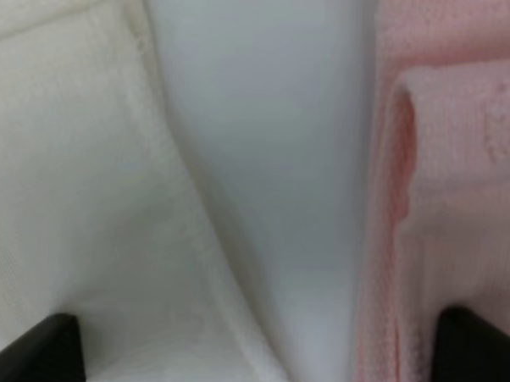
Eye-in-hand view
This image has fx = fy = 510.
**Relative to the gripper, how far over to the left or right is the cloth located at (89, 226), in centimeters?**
3.8 centimeters left

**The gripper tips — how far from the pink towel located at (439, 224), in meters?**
around 0.049 meters

